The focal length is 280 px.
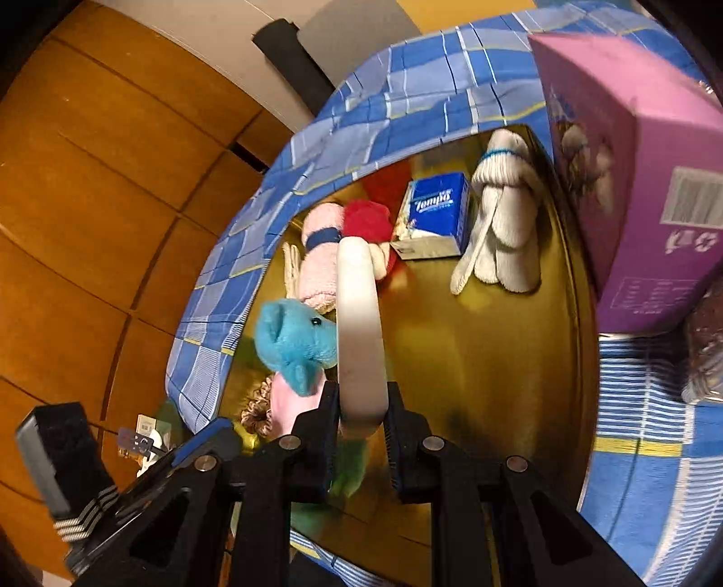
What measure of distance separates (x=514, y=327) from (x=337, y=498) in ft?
0.55

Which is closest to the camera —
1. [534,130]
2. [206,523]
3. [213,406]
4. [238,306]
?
[206,523]

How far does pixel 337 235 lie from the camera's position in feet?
0.83

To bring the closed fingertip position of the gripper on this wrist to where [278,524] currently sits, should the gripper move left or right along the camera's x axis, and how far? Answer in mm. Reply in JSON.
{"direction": "left", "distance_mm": 19}

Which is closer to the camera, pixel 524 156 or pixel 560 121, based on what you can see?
pixel 560 121

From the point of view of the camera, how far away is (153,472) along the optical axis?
0.453 ft

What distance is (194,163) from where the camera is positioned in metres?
0.83

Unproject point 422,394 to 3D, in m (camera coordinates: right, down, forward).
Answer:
(0.040, 0.050, 0.168)

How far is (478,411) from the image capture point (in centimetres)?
14.2

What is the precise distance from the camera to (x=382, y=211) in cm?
22.4

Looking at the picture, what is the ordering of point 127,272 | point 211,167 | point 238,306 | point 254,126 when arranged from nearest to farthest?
point 238,306
point 127,272
point 211,167
point 254,126

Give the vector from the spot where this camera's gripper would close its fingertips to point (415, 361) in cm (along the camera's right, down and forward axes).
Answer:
(3.6, -0.5, 5.3)

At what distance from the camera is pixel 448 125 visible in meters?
0.28

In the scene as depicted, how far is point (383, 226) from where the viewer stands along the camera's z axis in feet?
0.70

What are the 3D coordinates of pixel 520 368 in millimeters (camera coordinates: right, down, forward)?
(91, 30, 136)

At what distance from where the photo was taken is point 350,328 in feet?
0.42

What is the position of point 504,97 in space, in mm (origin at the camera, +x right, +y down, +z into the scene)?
(179, -270, 229)

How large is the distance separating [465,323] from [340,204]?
18.7 centimetres

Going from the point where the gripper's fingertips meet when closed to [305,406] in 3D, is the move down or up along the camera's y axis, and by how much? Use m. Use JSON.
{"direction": "down", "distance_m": 0.024}

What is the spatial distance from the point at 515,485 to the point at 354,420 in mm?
66

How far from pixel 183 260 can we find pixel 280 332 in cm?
86.4

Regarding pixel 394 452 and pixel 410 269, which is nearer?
pixel 394 452

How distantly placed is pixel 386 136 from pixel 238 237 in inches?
17.52

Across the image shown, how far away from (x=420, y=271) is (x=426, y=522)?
0.580 ft

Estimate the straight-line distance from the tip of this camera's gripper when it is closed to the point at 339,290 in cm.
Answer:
5.3

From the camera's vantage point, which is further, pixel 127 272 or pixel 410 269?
pixel 127 272

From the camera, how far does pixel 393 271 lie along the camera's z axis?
0.749 feet
